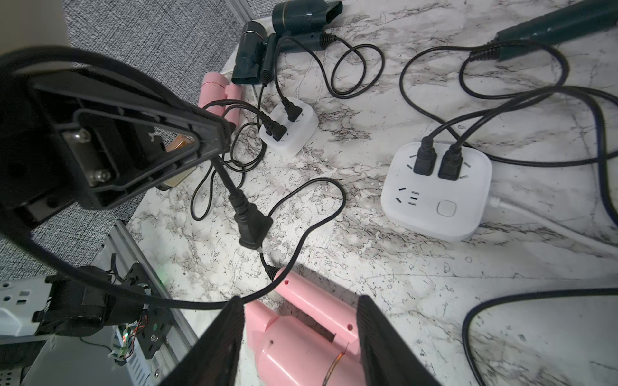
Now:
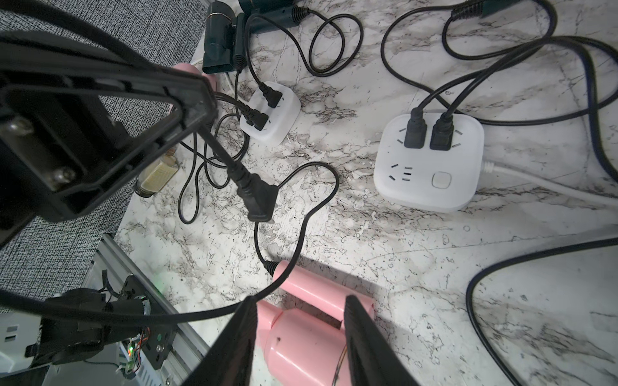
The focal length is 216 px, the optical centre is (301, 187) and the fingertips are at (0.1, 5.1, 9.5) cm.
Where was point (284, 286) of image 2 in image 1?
[282, 292]
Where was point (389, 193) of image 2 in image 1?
[394, 215]
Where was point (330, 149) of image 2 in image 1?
[341, 166]
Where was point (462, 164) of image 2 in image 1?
[468, 196]
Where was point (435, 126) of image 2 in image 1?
[444, 156]
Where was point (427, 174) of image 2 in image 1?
[433, 201]
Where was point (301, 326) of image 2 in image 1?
[295, 333]
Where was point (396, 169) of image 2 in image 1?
[403, 192]
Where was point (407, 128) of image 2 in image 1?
[417, 155]
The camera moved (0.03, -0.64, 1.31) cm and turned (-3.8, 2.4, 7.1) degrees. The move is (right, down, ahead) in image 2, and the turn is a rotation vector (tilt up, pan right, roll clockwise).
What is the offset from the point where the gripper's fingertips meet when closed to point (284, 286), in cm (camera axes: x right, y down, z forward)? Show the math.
Same point in image 1: (282, 292)
Lens distortion: small
With the camera's turn undone = (282, 292) rotated by (3.8, -2.4, -7.1) degrees = (285, 277)
Disparity in y = 277 - 286 = -9 px, too small to triangulate
Estimated depth ≈ 27.5 cm
Right of the camera ≈ -2.1 cm
Down from the camera ≈ 11.8 cm
Offset = (right, down, depth) - fingertips = (-2.1, 11.8, 27.5) - (0.1, 5.1, 9.5) = (-2.2, 6.7, 18.0) cm
Between the fingers? no
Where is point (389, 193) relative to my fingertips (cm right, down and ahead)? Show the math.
Same point in image 1: (394, 215)
Lens distortion: small
With the camera's turn undone = (394, 215) rotated by (3.8, -2.4, -7.1) degrees = (385, 189)
Disparity in x = 385 - 389 = -4 px, too small to triangulate
Estimated depth ≈ 24.3 cm
Right of the camera = (x - centre x) * depth / focal length = (389 - 301) * 24.3 / 216 = 9.9 cm
Down from the camera = (y - centre y) * depth / focal length = (193 - 187) * 24.3 / 216 = 0.7 cm
Offset = (right, down, depth) - fingertips = (9.9, 0.7, 24.3) - (0.1, 5.1, 9.5) = (9.8, -4.4, 14.8) cm
Between the fingers? no
